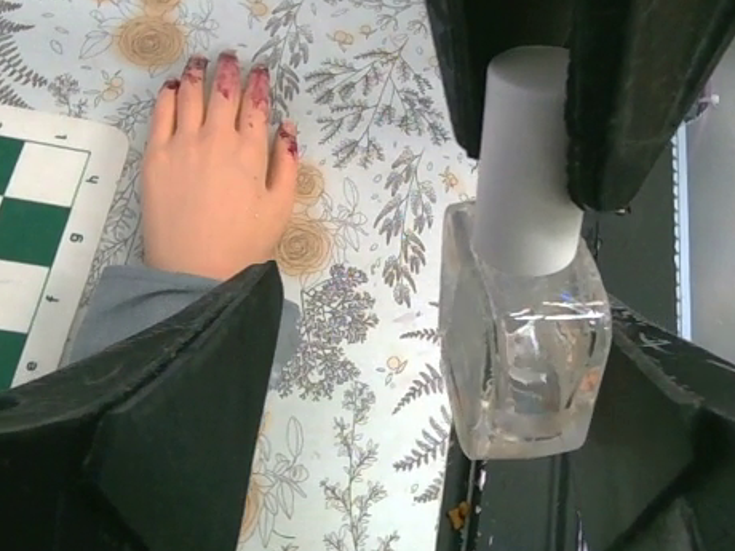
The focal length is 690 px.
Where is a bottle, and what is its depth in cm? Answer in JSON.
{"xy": [523, 291], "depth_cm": 10.2}
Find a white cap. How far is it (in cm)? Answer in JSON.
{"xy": [528, 216], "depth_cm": 9.7}
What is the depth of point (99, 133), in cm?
41.6
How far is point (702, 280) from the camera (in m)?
0.465
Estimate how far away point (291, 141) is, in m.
0.427
